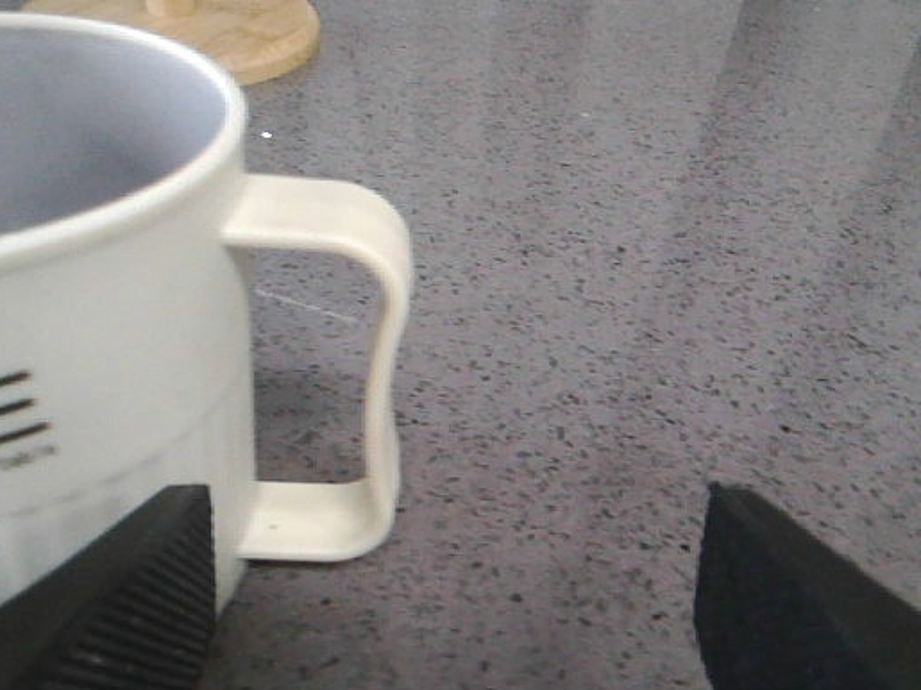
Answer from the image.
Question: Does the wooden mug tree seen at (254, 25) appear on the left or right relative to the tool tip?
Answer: left

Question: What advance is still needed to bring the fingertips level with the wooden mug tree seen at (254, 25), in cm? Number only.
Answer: 32.9

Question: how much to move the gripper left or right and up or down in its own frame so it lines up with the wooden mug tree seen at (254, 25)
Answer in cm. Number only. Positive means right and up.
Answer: -9.8, 6.2

